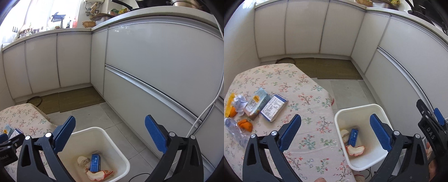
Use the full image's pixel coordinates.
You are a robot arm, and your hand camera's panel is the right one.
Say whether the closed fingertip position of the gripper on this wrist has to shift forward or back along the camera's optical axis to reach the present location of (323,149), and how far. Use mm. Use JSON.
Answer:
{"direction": "forward", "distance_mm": 64}

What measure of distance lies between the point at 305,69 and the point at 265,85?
0.568 metres

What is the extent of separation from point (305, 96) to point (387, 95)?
1.772ft

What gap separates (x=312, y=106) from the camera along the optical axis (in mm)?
280

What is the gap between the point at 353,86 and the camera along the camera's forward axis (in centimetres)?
78.9

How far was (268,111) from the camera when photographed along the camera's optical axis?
0.204 metres

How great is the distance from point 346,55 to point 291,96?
36.06 inches

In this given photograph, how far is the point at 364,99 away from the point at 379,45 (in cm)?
47.9

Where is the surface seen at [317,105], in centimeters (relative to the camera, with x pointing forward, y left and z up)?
(28.7, 6.3, -4.7)

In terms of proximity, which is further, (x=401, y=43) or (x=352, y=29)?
(x=352, y=29)

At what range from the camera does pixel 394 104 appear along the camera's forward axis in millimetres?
481

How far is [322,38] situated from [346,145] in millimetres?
950

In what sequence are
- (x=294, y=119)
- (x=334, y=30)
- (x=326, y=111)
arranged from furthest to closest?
(x=334, y=30)
(x=326, y=111)
(x=294, y=119)

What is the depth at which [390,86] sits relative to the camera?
511 mm

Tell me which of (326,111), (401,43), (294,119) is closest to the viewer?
(294,119)

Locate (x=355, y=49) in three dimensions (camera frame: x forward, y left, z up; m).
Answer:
(0.912, -0.228, 0.496)

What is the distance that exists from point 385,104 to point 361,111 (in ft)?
1.152

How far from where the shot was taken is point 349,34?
79.2 cm

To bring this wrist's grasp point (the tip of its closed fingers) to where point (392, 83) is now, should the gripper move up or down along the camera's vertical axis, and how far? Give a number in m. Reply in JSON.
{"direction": "up", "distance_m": 0.091}

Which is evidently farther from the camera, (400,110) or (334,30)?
(334,30)

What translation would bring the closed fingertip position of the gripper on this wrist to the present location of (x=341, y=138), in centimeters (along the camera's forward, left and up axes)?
(9.4, -1.5, -10.1)

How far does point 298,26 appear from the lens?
59.9 centimetres

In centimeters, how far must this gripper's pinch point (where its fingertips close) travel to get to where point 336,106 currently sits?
48.3

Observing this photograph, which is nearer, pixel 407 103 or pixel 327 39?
pixel 407 103

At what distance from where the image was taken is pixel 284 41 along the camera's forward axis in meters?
0.671

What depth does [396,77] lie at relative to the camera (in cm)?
45.5

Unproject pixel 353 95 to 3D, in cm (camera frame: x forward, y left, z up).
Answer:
(71.6, -14.6, -3.3)
